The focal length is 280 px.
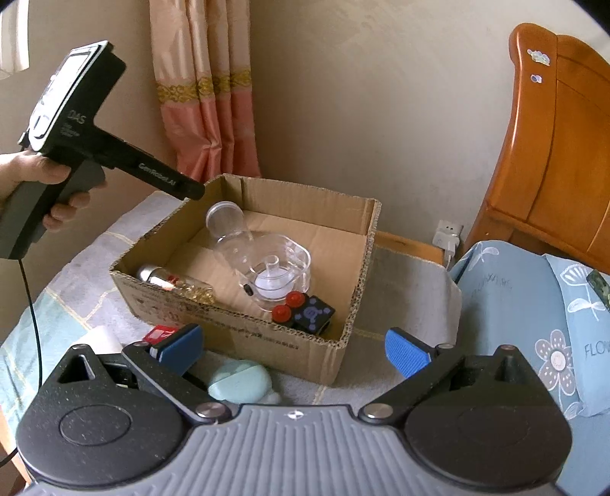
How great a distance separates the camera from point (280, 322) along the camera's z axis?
0.267 metres

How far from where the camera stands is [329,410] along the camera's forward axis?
0.058 metres

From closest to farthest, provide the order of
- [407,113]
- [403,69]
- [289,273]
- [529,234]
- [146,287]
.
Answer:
[146,287], [289,273], [529,234], [403,69], [407,113]

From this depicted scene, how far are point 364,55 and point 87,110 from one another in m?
0.778

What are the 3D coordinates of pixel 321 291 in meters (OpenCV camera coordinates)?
(0.030, 0.035, 0.332)

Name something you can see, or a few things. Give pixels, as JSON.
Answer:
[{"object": "small bottle", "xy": [172, 284]}, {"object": "red packet", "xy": [160, 334]}]

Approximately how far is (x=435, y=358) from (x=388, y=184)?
86.8 centimetres

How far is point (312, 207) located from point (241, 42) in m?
0.526

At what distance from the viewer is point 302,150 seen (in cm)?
92.0

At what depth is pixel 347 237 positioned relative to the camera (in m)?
0.414

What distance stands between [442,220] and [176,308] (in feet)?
2.887

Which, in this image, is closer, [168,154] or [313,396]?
[313,396]

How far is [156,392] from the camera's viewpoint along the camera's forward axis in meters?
0.064

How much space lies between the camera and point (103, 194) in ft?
1.919

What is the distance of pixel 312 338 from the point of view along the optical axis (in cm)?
21.1

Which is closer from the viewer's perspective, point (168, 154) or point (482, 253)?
point (482, 253)

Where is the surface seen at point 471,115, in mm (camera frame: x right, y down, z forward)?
(499, -414, 611)

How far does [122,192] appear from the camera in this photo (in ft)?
2.099
